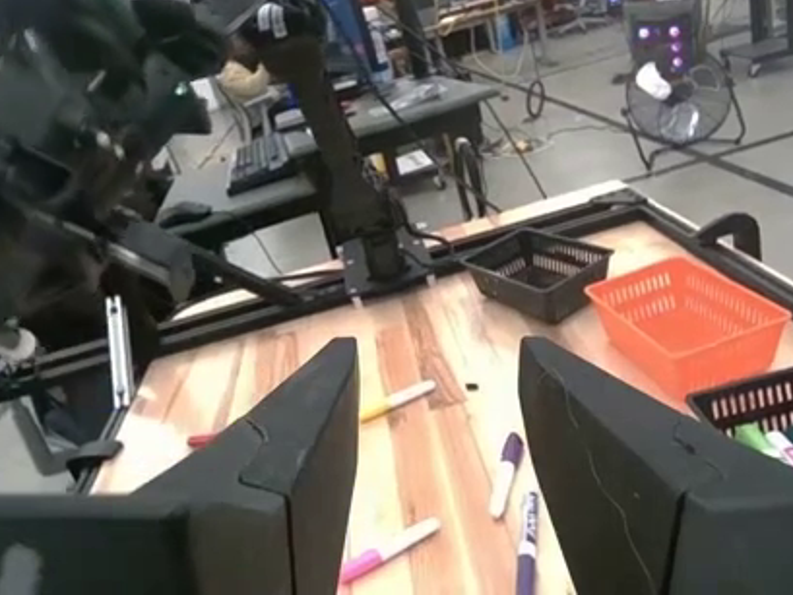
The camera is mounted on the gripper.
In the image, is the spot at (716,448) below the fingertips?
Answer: Yes.
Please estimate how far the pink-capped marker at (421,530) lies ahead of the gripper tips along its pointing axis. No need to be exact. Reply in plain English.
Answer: 280 mm along the approach axis.
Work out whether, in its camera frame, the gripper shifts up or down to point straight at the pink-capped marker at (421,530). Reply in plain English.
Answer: Shift down.
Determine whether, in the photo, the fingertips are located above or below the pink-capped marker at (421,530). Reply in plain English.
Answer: In the photo, the fingertips are above the pink-capped marker at (421,530).
